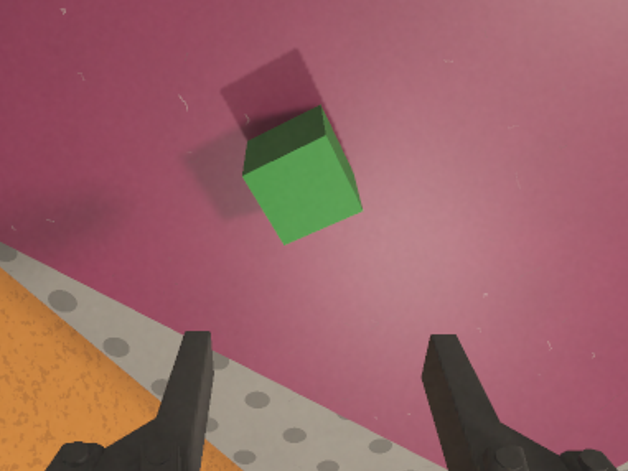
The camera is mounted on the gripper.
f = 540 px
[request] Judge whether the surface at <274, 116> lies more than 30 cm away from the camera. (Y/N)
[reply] N.
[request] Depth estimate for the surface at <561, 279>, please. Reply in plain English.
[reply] The surface at <561, 279> has a depth from the camera of 29.1 cm.
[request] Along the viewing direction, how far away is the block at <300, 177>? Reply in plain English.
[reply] From the viewpoint of this photo, the block at <300, 177> is 21.4 cm away.
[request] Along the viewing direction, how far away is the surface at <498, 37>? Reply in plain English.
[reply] The scene depth at the surface at <498, 37> is 22.7 cm.
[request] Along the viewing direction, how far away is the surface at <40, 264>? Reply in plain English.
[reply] Along the camera's viewing axis, the surface at <40, 264> is 27.2 cm out.
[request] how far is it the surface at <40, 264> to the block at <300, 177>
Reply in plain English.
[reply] The Euclidean distance from the surface at <40, 264> to the block at <300, 177> measures 15.4 cm.
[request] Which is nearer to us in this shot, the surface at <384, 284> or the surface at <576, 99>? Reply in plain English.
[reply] Measured from the camera, the closer of the surface at <384, 284> and the surface at <576, 99> is the surface at <576, 99>.
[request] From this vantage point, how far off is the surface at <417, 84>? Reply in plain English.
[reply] The z-distance from the camera to the surface at <417, 84> is 23.5 cm.
